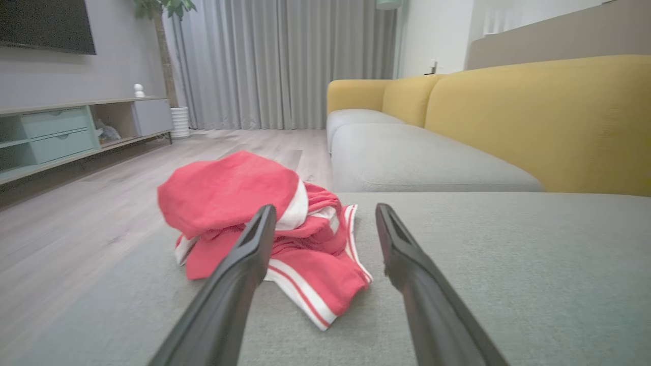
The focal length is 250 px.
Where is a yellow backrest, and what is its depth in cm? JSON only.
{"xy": [555, 115], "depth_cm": 69.2}
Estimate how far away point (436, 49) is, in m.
2.115
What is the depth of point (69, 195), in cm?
141.6
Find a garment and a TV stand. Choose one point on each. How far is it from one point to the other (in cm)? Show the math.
Garment: pixel (213, 193), depth ≈ 25.5 cm
TV stand: pixel (139, 120), depth ≈ 218.7 cm
Difference in the image plane ≈ 171.2 cm
Depth difference = 218.7 - 25.5 = 193.2 cm
Distance = √(difference in the image plane² + depth difference²) = √(171.2² + 193.2²) = 258.1 cm
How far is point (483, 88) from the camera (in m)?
1.035
